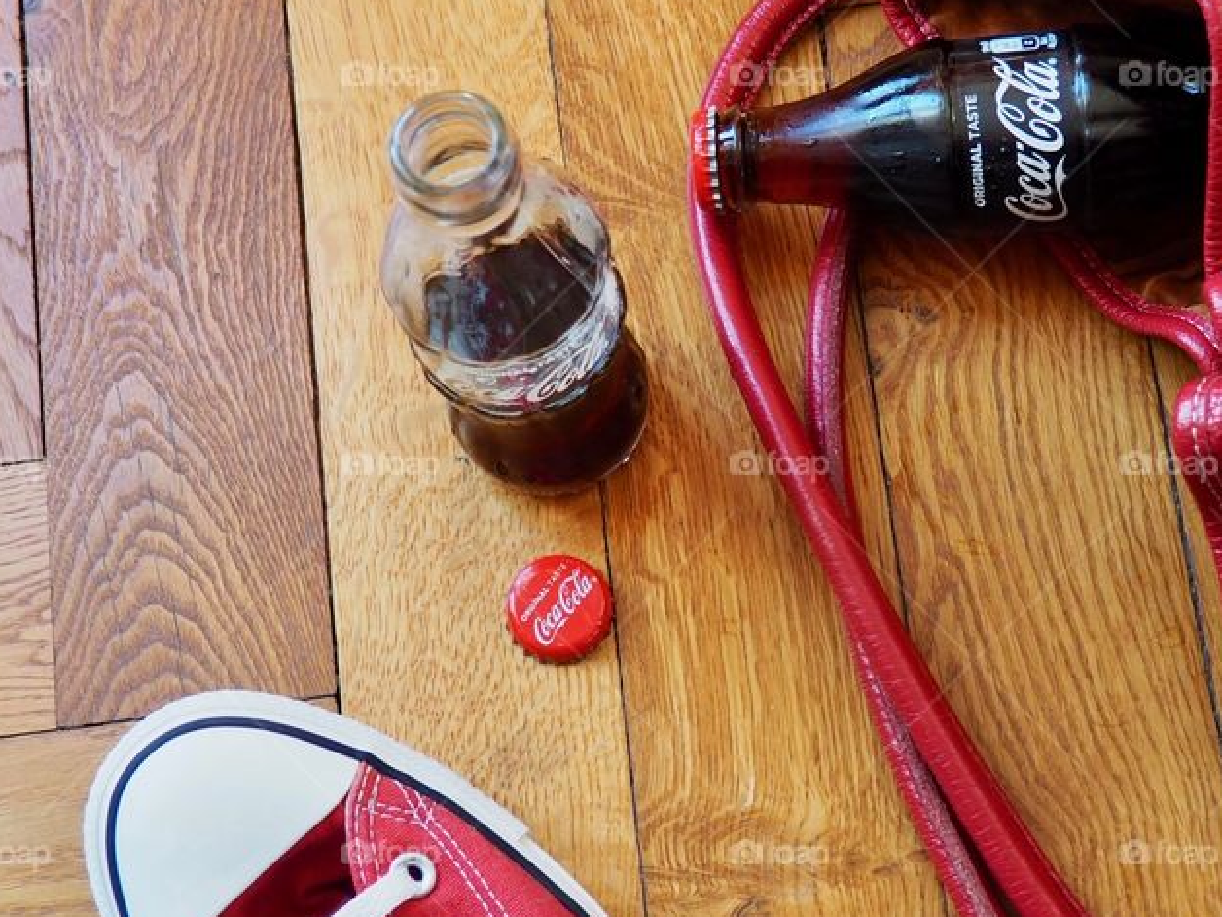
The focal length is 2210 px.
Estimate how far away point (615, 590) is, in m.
0.650
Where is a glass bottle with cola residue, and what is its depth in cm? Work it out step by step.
Position in the image: (510, 298)
Edge pixels: (425, 100), (588, 481)
Size in pixels = sqrt((588 - 425)^2 + (481 - 100)^2) = 414 px
Actual size: about 10.9 cm
Depth = focal length * actual size / size in pixels = 2210 * 10.9 / 414 = 58.2 cm
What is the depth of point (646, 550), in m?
0.652
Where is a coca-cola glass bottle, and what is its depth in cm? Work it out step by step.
Position in the image: (987, 137)
Edge pixels: (699, 156), (1205, 117)
Size in pixels = sqrt((1205 - 699)^2 + (156 - 117)^2) = 508 px
Actual size: about 14.1 cm
Depth = focal length * actual size / size in pixels = 2210 * 14.1 / 508 = 61.3 cm
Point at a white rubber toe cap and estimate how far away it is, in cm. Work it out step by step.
Position in the image: (207, 814)
Edge pixels: (115, 904), (316, 709)
Size in pixels = sqrt((316 - 115)^2 + (904 - 709)^2) = 280 px
Actual size: about 7.9 cm
Depth = focal length * actual size / size in pixels = 2210 * 7.9 / 280 = 62.4 cm
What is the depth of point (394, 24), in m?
0.676
